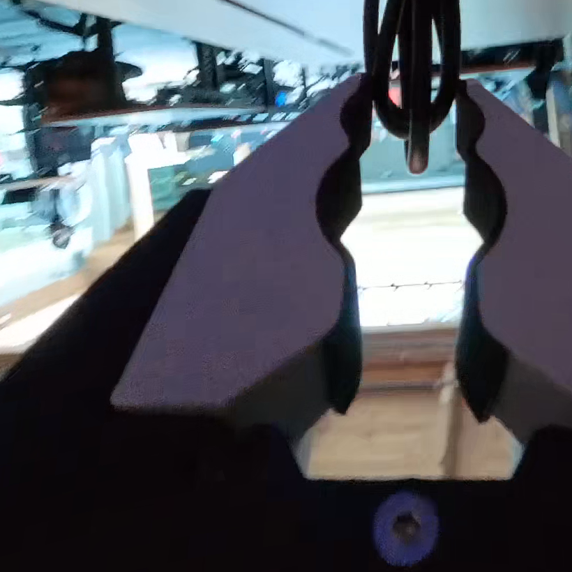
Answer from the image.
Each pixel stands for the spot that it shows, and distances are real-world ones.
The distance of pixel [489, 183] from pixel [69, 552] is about 0.073 m.
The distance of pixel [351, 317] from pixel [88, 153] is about 4.577 m.
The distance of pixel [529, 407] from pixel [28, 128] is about 5.264 m.
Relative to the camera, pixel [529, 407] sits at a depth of 0.069 m.
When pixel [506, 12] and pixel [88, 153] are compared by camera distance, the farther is pixel [88, 153].
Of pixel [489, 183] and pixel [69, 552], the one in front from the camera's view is pixel [69, 552].
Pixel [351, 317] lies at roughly 0.079 m from the camera.
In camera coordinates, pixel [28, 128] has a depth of 4.768 m.
